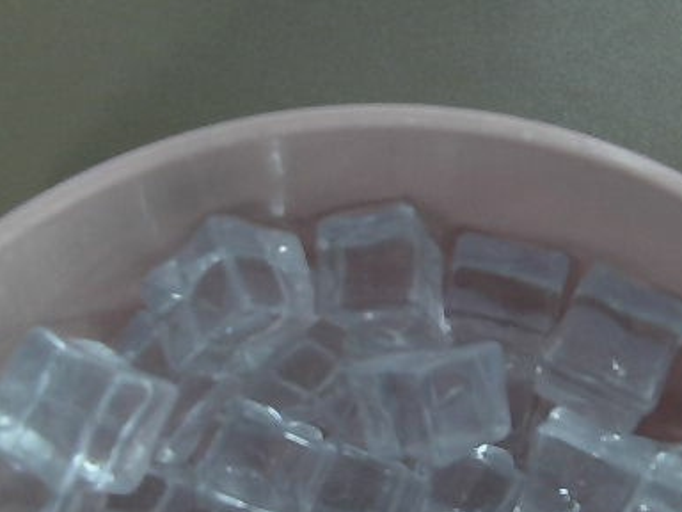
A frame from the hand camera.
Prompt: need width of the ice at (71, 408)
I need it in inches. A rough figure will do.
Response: roughly 1 in

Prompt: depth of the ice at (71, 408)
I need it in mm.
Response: Approximately 145 mm.

